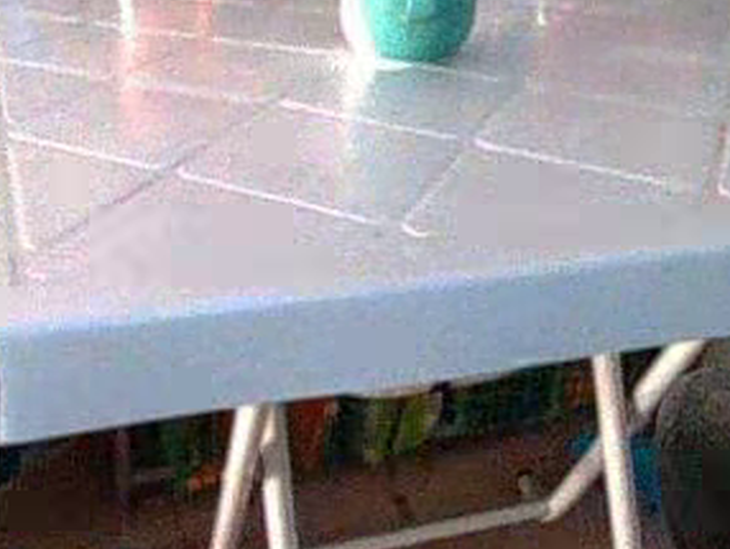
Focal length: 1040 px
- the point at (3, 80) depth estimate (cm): 58.3
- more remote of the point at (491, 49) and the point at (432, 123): point at (491, 49)
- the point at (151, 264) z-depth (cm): 36.0
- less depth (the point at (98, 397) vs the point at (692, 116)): point at (98, 397)
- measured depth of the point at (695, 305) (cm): 39.3
